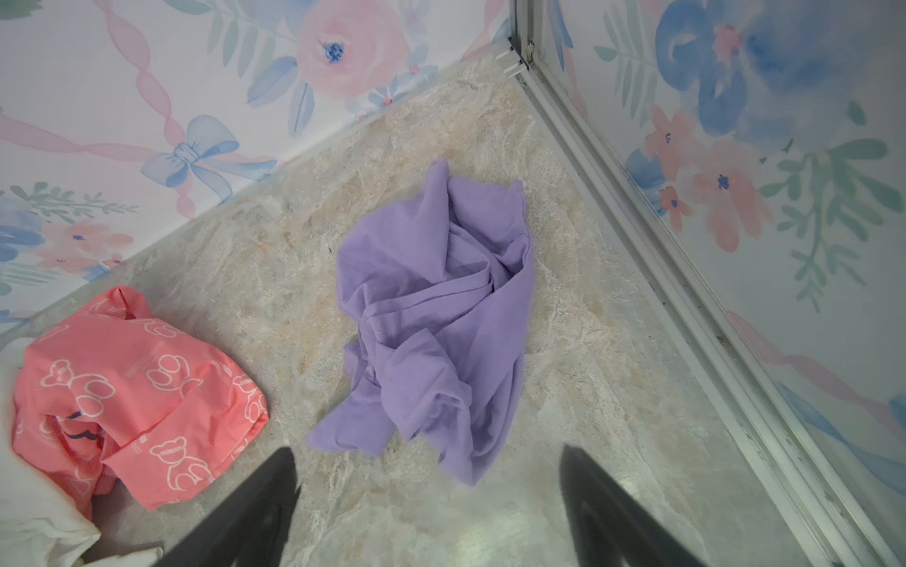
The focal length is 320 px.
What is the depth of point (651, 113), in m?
0.314
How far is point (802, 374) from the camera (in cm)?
27.1
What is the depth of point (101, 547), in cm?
39.8
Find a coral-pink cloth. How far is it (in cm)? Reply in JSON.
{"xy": [139, 408], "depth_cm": 34.7}
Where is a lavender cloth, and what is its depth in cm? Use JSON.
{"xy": [435, 261], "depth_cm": 31.5}
